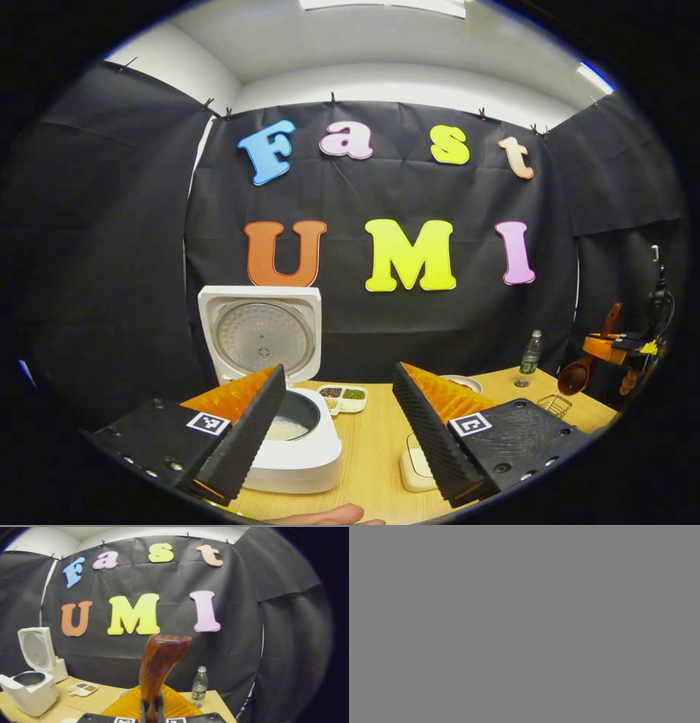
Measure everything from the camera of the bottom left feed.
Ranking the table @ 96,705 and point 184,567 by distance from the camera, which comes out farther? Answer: point 184,567
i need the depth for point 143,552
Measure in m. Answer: 0.784 meters
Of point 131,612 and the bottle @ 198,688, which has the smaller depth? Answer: the bottle @ 198,688
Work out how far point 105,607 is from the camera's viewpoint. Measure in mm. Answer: 733 millimeters
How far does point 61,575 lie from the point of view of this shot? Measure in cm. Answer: 68.2 centimeters
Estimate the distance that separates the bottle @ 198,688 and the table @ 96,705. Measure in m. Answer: 0.467 meters
